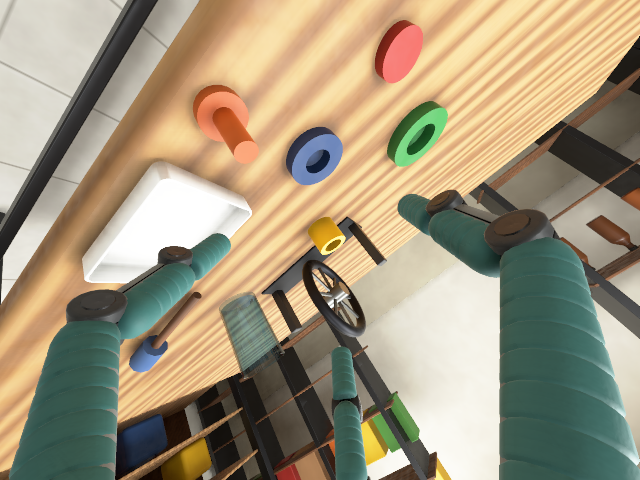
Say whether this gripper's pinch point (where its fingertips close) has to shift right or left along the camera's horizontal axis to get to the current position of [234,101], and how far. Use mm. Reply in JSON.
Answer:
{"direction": "left", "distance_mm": 74}

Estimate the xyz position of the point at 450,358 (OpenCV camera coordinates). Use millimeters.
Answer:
(1432, 1301, 2614)

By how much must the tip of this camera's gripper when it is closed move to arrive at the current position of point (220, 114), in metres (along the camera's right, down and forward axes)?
(-0.083, -0.126, 0.029)

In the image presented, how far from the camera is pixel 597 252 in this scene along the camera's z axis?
7.309 ft

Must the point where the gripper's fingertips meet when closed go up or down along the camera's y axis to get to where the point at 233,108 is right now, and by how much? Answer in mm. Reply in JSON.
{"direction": "up", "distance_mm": 137}

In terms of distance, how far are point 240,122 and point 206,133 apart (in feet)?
0.12

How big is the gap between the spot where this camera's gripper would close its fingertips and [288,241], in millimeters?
298

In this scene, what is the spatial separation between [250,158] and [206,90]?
0.211 feet

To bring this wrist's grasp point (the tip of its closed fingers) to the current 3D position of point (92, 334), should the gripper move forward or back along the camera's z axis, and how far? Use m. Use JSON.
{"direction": "back", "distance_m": 0.096}

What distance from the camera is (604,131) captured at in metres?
2.31

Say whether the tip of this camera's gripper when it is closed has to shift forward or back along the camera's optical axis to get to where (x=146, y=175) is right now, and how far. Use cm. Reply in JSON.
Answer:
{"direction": "forward", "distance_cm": 4.7}

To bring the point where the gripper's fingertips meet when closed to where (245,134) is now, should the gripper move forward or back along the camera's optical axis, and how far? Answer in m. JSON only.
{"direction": "forward", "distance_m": 0.019}

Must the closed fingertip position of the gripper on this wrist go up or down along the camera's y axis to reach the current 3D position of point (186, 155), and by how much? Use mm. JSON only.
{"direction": "up", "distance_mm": 104}

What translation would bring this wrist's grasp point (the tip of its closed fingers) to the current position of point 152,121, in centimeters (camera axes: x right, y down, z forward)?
(-13.9, -12.0, 2.9)

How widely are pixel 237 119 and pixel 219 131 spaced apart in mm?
18

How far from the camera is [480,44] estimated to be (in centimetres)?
32.3

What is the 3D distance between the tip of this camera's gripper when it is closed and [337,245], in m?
0.31

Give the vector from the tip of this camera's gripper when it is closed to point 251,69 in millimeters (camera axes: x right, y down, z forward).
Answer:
(-60, -167, 35)

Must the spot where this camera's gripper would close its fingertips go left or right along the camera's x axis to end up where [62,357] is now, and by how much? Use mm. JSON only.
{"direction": "left", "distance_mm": 69}

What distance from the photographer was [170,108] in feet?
0.63
